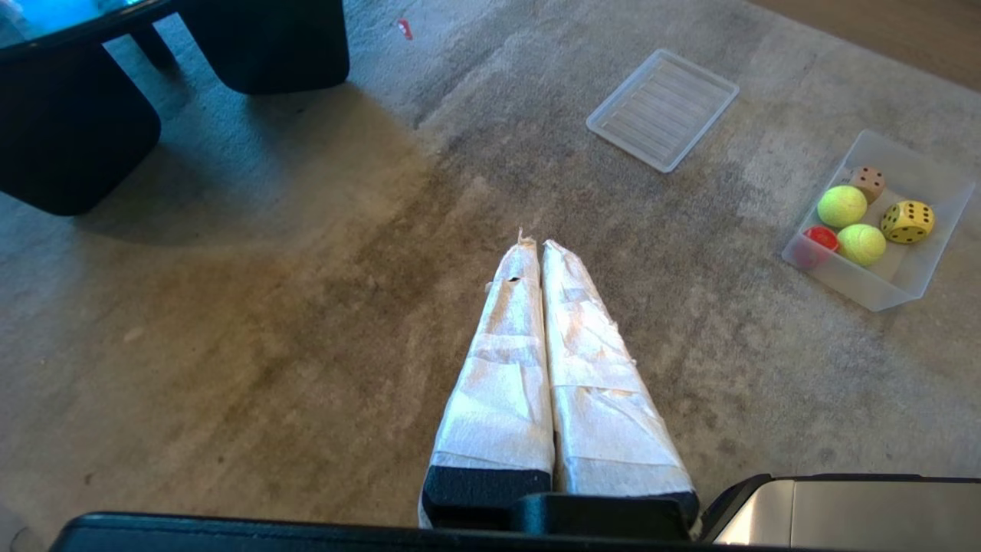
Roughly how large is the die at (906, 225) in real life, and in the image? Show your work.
True size ≈ 6.7 cm
Opposite edges: (903, 243), (911, 201)
Size in the image = √((911 − 903)² + (243 − 201)²) = 43 px
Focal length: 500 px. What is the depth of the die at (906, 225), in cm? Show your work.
Distance from the camera = focal length × true size / size in the image = 500 × 6.7 / 43 = 77.9 cm
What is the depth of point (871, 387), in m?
0.702
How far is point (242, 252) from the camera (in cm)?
81.1
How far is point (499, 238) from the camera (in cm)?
81.9
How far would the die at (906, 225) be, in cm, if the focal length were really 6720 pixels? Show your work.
Distance from the camera = focal length × true size / size in the image = 6720 × 6.7 / 43 = 1047.1 cm
